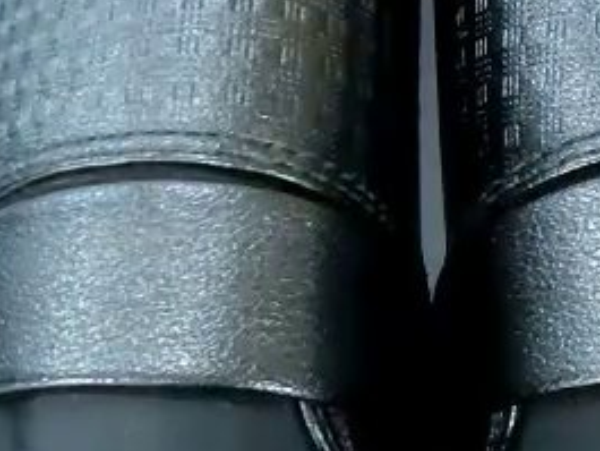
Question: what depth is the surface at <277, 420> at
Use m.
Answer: 0.09 metres.

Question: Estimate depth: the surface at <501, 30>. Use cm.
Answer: Depth: 11 centimetres.

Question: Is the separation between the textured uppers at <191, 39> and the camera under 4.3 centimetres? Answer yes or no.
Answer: No

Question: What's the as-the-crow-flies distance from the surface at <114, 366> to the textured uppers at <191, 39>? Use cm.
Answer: I'd say 4 centimetres.

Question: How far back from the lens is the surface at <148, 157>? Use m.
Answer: Its depth is about 0.10 metres.

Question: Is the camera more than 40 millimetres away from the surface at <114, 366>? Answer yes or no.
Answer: Yes

